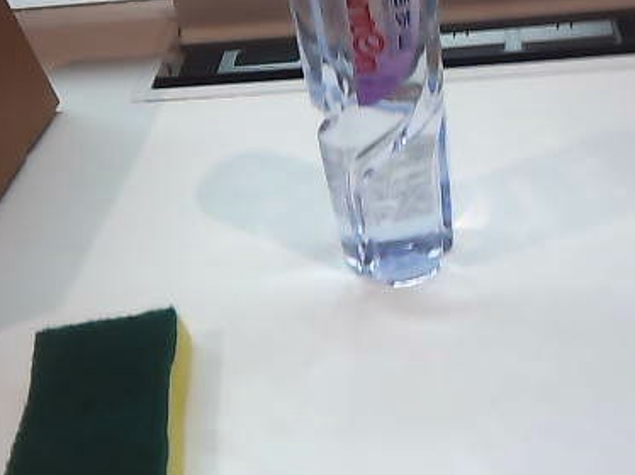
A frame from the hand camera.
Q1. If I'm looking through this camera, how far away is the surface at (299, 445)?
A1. I'd say 35.3 cm.

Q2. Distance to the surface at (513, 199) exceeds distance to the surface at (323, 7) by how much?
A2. by 14.4 cm

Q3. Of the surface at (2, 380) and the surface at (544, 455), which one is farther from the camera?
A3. The surface at (2, 380) is more distant.

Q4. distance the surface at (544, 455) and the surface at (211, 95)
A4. Approximately 35.6 cm.

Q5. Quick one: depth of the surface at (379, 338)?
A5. Close to 38.7 cm.

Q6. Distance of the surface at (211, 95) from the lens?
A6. 56.8 cm from the camera.

